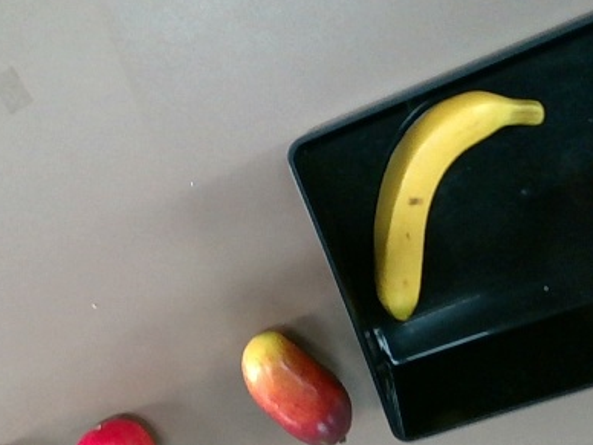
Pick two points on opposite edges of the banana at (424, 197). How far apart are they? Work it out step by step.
Physical span ≈ 15.2 cm
Edges: (374, 272), (495, 95)
Span in pixels = √((495 - 374)² + (272 - 95)²) = 214 px
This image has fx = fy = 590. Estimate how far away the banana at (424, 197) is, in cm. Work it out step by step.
Distance = focal length · physical span / span in pixels = 590 · 15.2 / 214 = 41.9 cm
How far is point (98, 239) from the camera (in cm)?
50.8
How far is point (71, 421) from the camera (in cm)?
58.1
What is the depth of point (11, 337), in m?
0.55
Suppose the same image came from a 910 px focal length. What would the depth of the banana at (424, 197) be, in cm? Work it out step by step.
Distance = focal length · physical span / span in pixels = 910 · 15.2 / 214 = 64.6 cm
